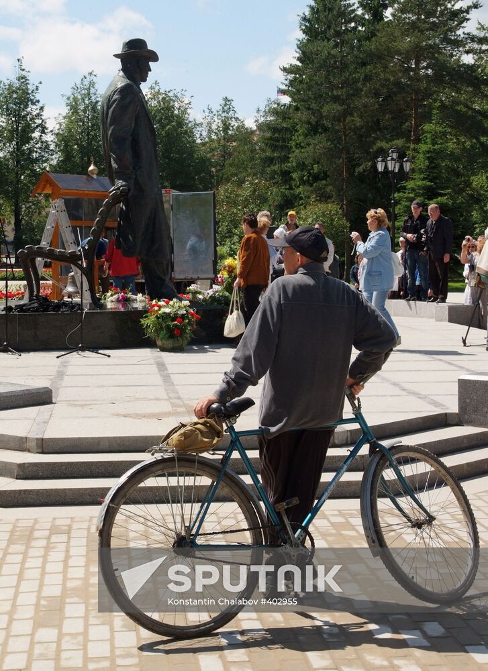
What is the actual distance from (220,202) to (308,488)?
54.4m

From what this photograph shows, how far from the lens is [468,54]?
4656 cm

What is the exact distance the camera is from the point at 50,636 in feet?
13.4

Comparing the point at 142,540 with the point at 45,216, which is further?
the point at 45,216

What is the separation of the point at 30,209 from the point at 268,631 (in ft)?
214

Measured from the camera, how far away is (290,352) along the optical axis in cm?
425

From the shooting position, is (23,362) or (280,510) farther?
(23,362)

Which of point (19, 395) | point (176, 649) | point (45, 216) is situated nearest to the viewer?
point (176, 649)

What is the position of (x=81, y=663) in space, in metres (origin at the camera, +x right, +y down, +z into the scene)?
(-0.64, 1.28, 3.81)

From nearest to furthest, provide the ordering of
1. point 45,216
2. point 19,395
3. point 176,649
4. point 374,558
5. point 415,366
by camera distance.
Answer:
point 176,649
point 374,558
point 19,395
point 415,366
point 45,216

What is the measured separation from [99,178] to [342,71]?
26620 mm

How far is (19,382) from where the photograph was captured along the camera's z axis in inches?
394

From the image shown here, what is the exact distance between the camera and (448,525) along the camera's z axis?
457cm

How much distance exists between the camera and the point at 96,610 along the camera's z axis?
4422 millimetres

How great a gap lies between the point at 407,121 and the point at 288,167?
13.6 meters

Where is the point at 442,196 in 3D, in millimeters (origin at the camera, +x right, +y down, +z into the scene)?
(8019, -5613, 39438)

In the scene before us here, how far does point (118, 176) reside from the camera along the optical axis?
14.0 m

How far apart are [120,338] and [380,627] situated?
9.70 metres

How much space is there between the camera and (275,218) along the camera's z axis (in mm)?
63344

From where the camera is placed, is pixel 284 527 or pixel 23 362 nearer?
pixel 284 527

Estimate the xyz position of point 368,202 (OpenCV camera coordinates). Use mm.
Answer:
(6935, -7364, 54094)

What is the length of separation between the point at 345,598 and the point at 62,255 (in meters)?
9.84

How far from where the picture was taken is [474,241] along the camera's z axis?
20.7m
